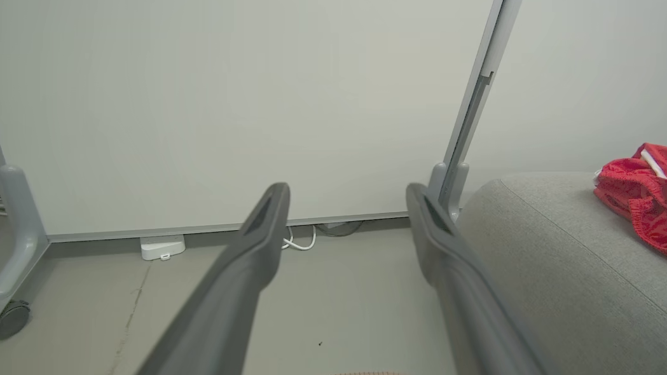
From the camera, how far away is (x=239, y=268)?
77 mm

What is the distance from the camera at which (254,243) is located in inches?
3.26

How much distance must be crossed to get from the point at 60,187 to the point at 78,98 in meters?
0.20

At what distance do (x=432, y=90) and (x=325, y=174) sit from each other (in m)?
0.33

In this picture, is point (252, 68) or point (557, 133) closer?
point (252, 68)

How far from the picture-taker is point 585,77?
0.80m

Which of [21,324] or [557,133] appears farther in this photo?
[557,133]

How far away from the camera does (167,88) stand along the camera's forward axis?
0.59 m

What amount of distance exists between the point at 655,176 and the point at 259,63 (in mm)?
680

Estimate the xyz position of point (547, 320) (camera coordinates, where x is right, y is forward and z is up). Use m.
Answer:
(0.315, 0.438, -0.197)

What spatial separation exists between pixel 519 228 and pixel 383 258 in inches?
16.01

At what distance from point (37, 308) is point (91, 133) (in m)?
0.35

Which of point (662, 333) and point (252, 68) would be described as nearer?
point (662, 333)

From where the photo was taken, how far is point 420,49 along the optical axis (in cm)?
66.3

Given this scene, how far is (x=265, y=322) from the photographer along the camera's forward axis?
65.0cm

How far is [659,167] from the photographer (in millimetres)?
411

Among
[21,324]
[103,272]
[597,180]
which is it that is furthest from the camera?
[103,272]

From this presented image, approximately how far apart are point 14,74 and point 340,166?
622 mm

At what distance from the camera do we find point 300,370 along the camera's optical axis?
1.881 ft

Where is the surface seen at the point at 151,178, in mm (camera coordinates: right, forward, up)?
(-379, 672, 21)

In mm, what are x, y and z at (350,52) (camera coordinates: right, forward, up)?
(36, 631, 283)

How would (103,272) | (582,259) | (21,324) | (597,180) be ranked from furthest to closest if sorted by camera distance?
(103,272) → (21,324) → (597,180) → (582,259)

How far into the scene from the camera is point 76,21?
0.50m
